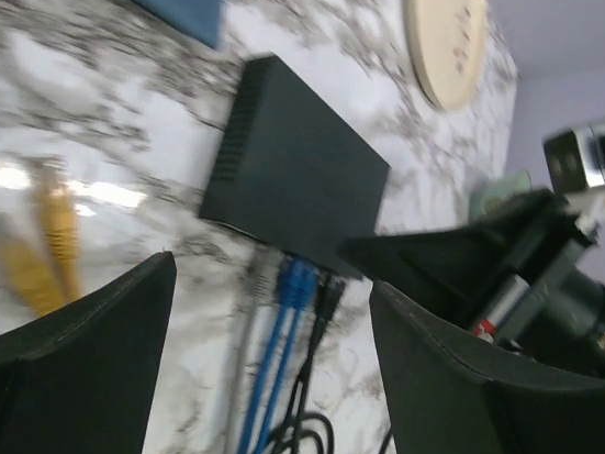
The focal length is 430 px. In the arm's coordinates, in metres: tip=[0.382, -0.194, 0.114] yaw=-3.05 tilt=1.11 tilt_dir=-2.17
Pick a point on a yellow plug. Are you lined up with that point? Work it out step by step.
Yellow plug: at (31, 278)
Where the gripper would land if it went straight down: (122, 263)
Gap right in the picture: about -0.041 m
Gap up in the picture: about 0.000 m
Picture right, in the arm's axes = (cos(yaw), sin(yaw)) = (cos(-3.05), sin(-3.05)) = (-0.996, -0.091)
Picture up, in the arm's axes = (-sin(yaw), cos(yaw)) = (0.091, -0.996)
Move = gap right * picture right + gap up * picture up = -0.041 * (-0.996, -0.091) + 0.000 * (0.091, -0.996) = (0.041, 0.004) m
Goal = tip + move = (0.382, -0.194) + (0.041, 0.004) = (0.423, -0.190) m
Distance to move = sqrt(0.041^2 + 0.004^2) = 0.041 m
Lined up (within 0.02 m)? 0.041 >= 0.02, so no
